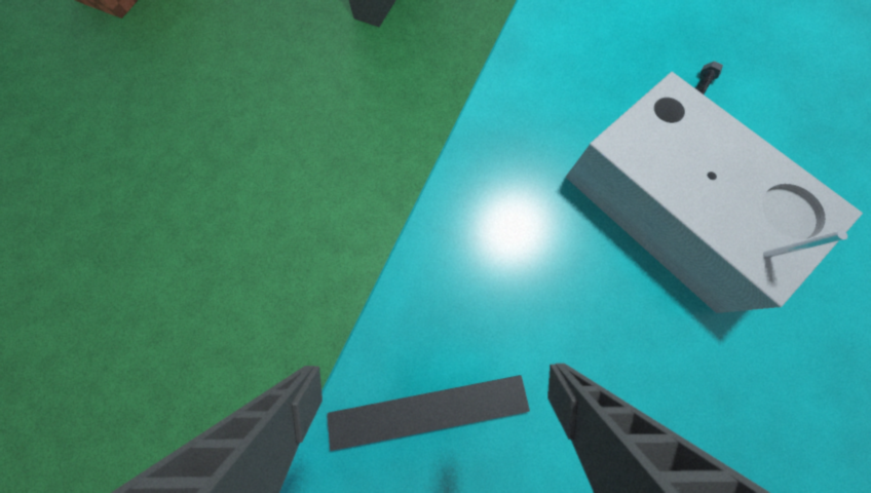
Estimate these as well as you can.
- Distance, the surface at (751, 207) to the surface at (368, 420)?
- 0.26 m.
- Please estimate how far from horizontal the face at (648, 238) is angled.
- 90 deg.
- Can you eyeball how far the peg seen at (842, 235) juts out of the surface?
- 0.04 m.
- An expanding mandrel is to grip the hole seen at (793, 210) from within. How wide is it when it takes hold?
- 0.03 m.
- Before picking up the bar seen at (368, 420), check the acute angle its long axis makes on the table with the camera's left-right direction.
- 10 deg.
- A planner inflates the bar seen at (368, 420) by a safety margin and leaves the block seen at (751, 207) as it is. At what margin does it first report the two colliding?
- 0.13 m.
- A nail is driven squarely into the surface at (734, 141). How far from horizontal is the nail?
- 90 deg.
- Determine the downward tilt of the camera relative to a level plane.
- 74 deg.
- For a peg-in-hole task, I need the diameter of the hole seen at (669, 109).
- 0.02 m.
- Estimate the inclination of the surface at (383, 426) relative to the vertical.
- 90 deg.
